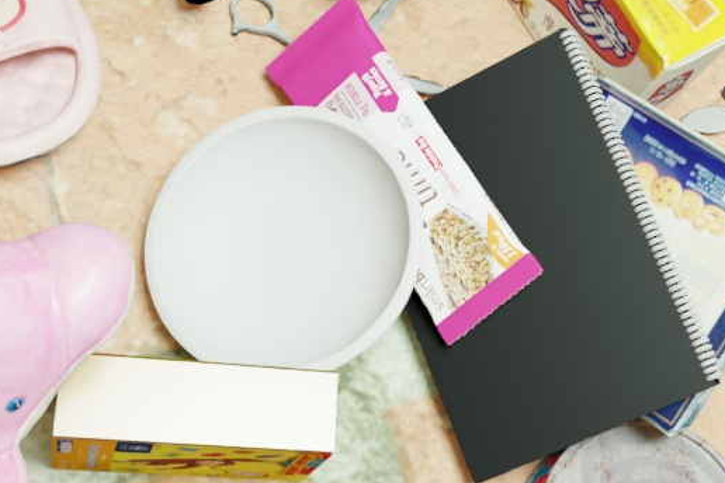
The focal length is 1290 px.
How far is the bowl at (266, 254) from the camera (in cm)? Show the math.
Endpoints: (144, 238), (422, 238)
Real size ≈ 14.9 cm
Size in the image = 422 - 144 = 278 px
Depth = focal length × real size / size in the image = 1290 × 14.9 / 278 = 69.1 cm
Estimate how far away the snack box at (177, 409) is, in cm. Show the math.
Endpoints: (53, 409), (336, 425)
Real size ≈ 14.0 cm
Size in the image = √((336 - 53)² + (425 - 409)²) = 283 px
Depth = focal length × real size / size in the image = 1290 × 14.0 / 283 = 63.8 cm
